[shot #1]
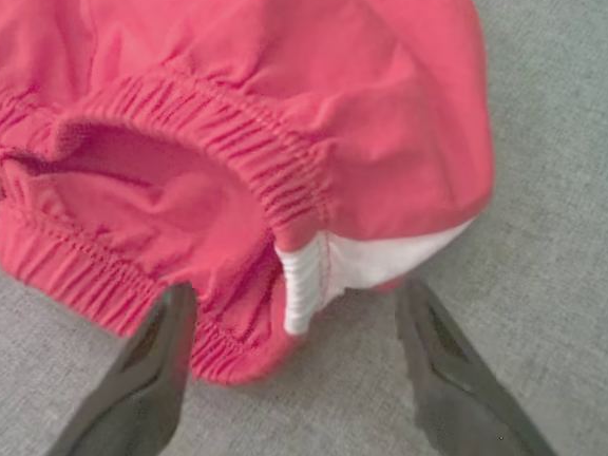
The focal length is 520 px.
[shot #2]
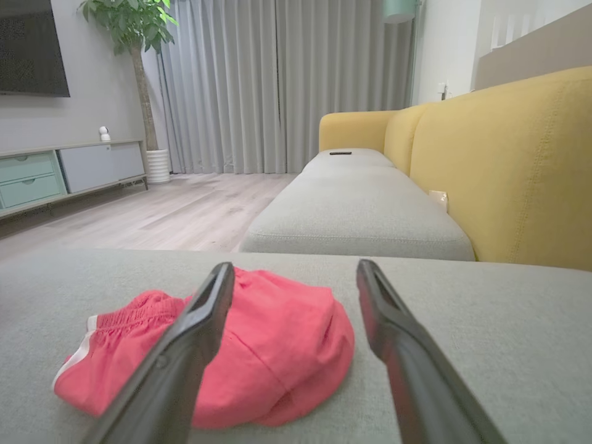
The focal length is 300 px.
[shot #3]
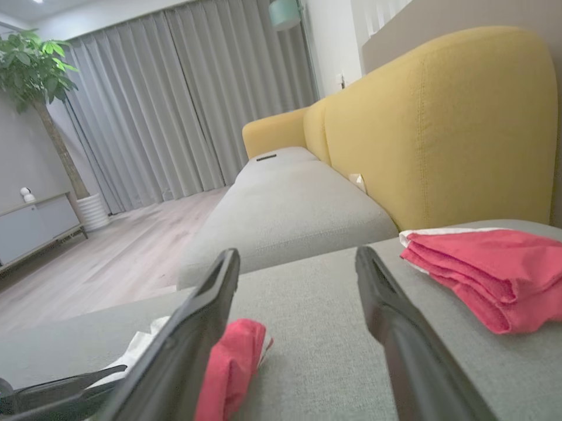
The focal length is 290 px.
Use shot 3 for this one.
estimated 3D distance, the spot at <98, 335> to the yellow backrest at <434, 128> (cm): 65.7
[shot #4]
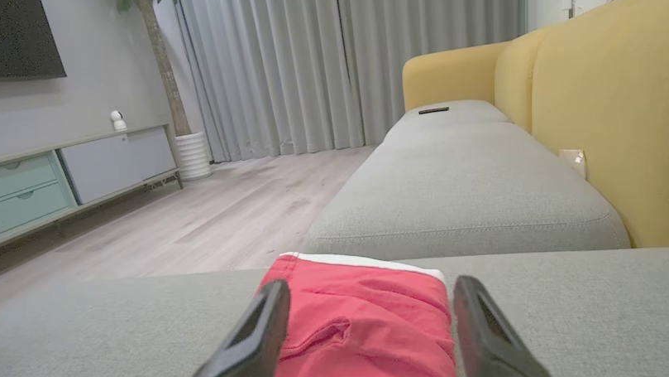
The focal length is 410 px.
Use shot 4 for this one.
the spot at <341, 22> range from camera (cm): 383.4
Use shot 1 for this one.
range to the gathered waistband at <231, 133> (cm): 11.4
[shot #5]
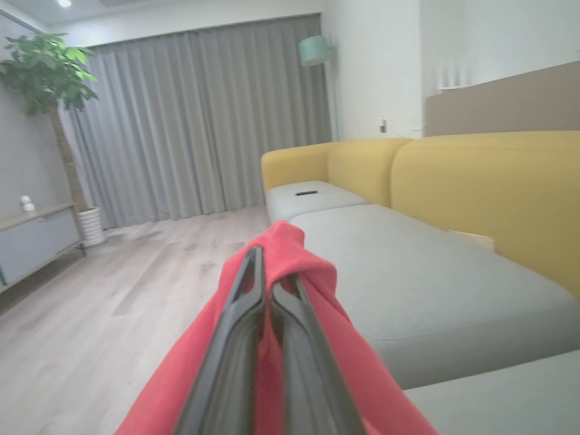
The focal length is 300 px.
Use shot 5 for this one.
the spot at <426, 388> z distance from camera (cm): 47.4
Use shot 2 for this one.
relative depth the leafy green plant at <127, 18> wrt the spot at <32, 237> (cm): 112.0
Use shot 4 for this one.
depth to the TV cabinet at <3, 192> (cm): 204.3
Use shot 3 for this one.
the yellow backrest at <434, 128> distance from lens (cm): 54.8
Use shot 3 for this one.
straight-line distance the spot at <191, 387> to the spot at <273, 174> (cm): 138.8
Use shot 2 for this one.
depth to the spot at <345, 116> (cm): 293.9
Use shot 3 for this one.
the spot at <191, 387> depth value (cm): 6.5
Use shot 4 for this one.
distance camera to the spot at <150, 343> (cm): 37.4
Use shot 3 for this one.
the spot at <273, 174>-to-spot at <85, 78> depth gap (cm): 218.4
